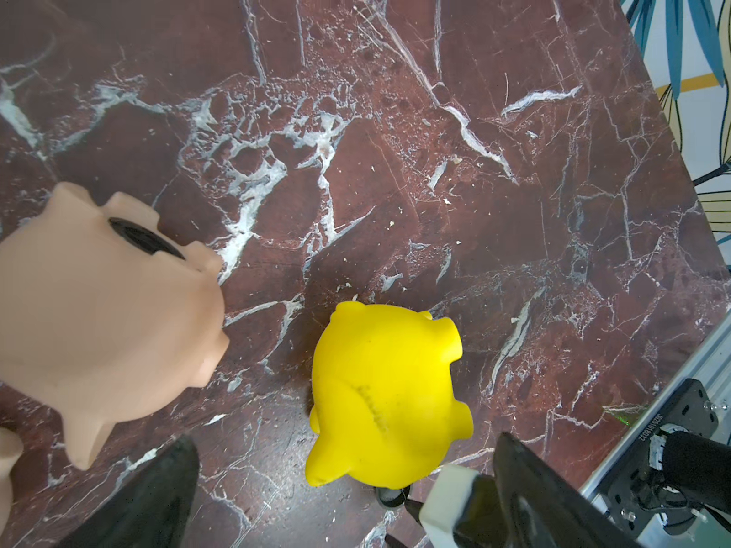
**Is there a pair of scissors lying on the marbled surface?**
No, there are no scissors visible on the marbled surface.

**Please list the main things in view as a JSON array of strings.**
["yellow pig-shaped object", "beige pig-shaped object", "partly visible beige object at the left edge", "reddish-brown marbled surface", "dark gripper fingers", "patterned fabric or surface in the upper right corner", "black and metallic equipment in the lower right corner"]

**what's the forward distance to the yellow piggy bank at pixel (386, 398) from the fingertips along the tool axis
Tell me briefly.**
It's 2.6 in.

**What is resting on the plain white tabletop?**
The surface is not plain white; it is reddish-brown with pale marble-like veins, and pig-shaped objects rest on it.

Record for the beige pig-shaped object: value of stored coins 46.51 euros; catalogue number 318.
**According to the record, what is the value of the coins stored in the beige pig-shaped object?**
46.51 euros

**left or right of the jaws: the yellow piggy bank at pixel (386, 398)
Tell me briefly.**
Right, I think.

